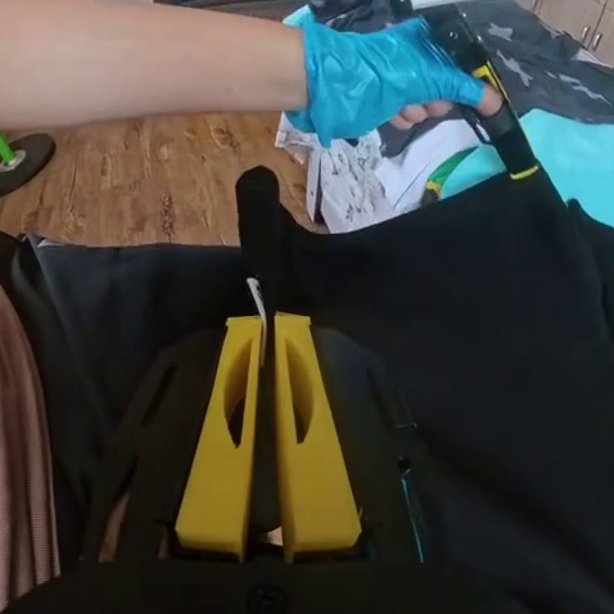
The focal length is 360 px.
the point at (199, 225) vs the point at (73, 353) farther - the point at (199, 225)
camera proximity the point at (245, 161) vs the point at (37, 393) - the point at (37, 393)
depth gap the point at (168, 159) vs the point at (212, 497) - 136 cm
camera-to-point at (229, 179) distance - 137 cm
dist the point at (37, 393) to the point at (73, 353) - 3 cm
